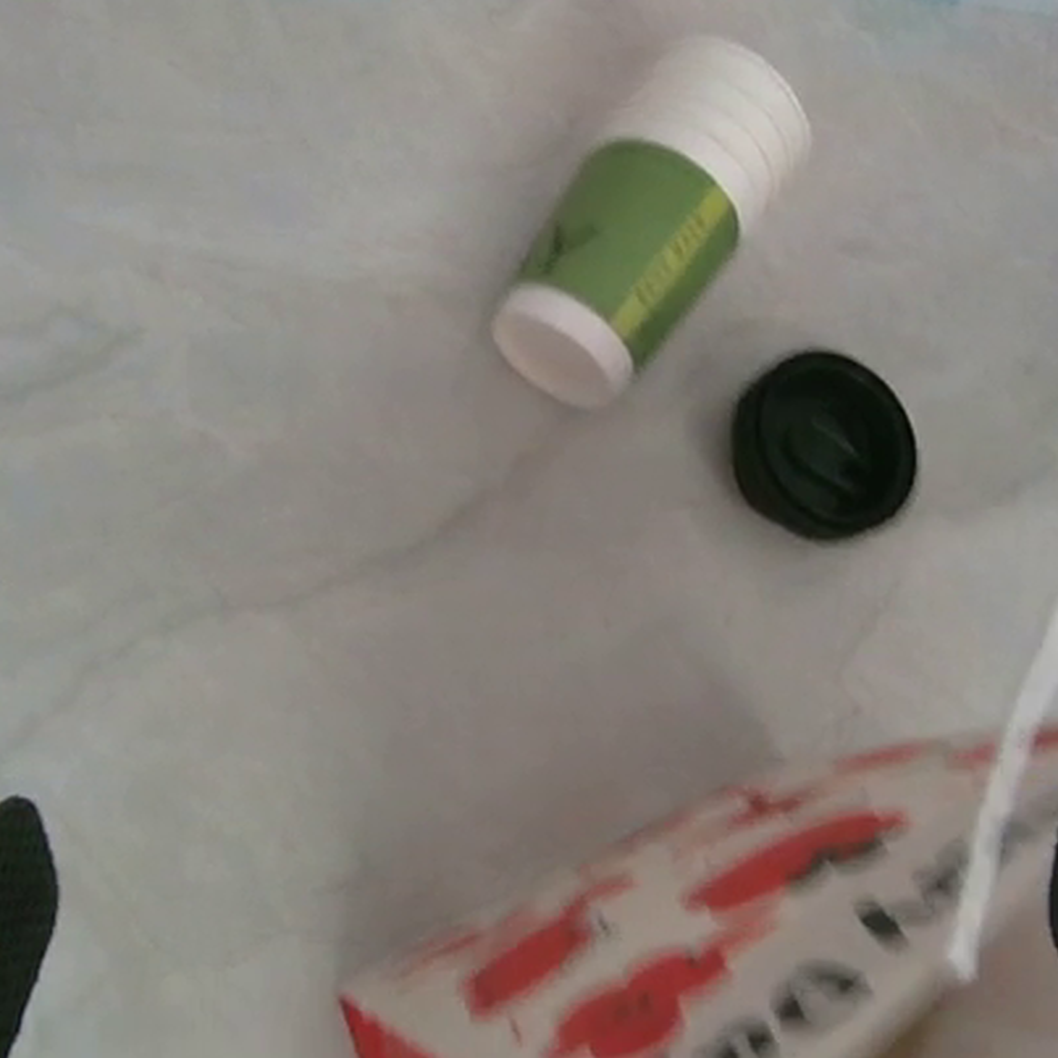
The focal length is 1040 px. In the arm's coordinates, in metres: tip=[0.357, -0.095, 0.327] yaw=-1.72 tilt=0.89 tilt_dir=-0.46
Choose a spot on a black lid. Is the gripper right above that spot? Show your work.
Black lid: pixel (825, 439)
Where the gripper would land: (238, 872)
Offset right in the image: about 0.249 m
Offset up in the image: about 0.189 m
Image right, in the arm's axes = (cos(yaw), sin(yaw)) = (cos(-1.72), sin(-1.72)) = (-0.149, -0.989)
Image up, in the arm's axes = (-sin(yaw), cos(yaw)) = (0.989, -0.149)
Move = offset right * image right + offset up * image up = 0.249 * (-0.149, -0.989) + 0.189 * (0.989, -0.149) = (0.150, -0.274) m
New position = tip + move = (0.357, -0.095) + (0.150, -0.274) = (0.507, -0.369) m
Length of the move = sqrt(0.150^2 + (-0.274)^2) = 0.312 m
Lined up (within 0.02 m)? 0.312 >= 0.02, so no
